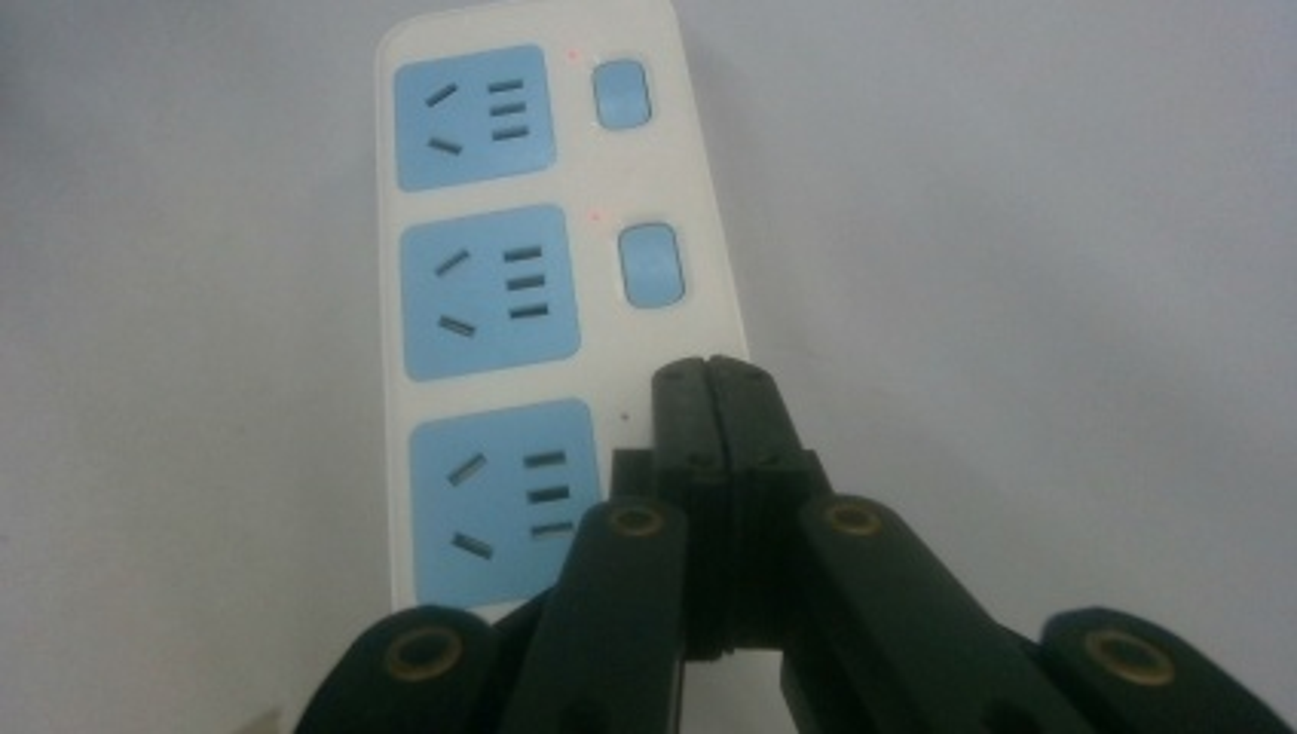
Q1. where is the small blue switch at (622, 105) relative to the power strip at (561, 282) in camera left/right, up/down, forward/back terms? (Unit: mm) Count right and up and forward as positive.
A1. (12, 40, 12)

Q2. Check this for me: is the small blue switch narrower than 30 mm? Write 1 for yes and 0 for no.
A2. 1

